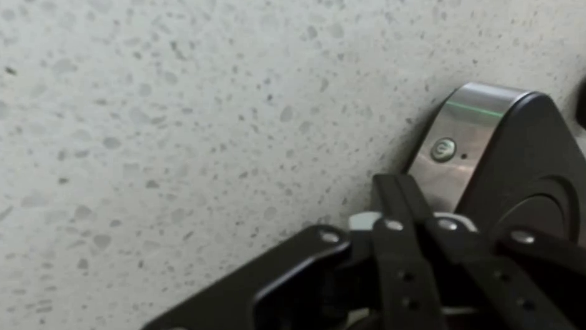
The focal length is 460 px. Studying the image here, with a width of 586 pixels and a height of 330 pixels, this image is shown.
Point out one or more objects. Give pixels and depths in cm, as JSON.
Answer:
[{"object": "dark links", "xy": [278, 268], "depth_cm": 10.8}]

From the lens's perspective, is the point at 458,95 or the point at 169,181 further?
the point at 458,95

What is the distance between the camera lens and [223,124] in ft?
0.44

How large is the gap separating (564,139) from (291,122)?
0.13 metres

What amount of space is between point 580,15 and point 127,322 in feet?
0.91

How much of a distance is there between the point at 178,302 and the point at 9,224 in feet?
0.18

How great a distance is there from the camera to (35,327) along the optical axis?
0.12m

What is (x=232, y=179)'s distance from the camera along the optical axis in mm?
142

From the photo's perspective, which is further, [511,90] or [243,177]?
[511,90]

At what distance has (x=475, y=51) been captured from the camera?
0.664ft

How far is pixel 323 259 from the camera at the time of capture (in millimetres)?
112

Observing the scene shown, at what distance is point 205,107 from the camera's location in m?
0.13

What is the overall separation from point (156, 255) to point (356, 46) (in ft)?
0.31

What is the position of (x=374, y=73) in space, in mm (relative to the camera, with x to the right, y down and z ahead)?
(30, -34, 167)

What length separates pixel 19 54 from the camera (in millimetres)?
99

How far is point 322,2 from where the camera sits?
143 mm

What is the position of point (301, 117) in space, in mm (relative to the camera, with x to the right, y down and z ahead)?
(3, -16, 152)

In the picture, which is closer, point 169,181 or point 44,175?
point 44,175
